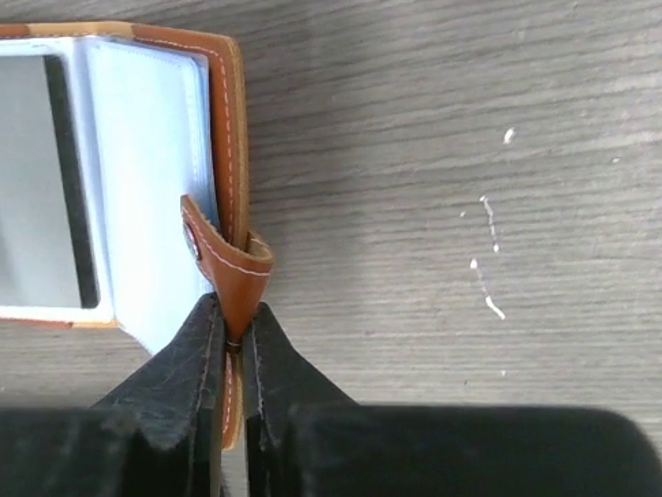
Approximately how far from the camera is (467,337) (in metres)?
0.188

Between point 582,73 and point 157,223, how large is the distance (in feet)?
0.376

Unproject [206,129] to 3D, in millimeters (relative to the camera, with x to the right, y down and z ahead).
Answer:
(-28, -27, 132)

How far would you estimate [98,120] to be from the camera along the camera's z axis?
166mm

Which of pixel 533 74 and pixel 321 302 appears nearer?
pixel 533 74

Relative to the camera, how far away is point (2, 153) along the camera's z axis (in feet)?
0.570

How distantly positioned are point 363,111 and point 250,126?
3.3 centimetres

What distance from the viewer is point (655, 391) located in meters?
0.184

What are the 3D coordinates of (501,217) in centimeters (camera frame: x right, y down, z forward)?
(4.6, -0.9, 17.2)

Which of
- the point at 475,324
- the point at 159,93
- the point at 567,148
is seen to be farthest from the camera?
the point at 475,324

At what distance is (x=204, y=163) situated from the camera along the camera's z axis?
0.439 feet

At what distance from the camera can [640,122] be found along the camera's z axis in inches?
6.19

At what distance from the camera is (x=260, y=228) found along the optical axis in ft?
0.609

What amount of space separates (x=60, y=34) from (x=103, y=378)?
12.9 cm

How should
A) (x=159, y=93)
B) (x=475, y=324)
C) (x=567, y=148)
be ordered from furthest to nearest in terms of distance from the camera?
1. (x=475, y=324)
2. (x=567, y=148)
3. (x=159, y=93)

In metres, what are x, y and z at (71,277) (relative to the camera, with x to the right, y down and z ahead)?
(-0.088, 0.010, 0.191)

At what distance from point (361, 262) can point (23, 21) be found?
0.129 meters

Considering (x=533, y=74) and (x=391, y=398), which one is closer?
(x=533, y=74)

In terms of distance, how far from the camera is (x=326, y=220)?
0.593ft

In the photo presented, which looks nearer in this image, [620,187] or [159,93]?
[159,93]

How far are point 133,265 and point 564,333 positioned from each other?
12.9 centimetres

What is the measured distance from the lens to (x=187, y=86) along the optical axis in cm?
13.0
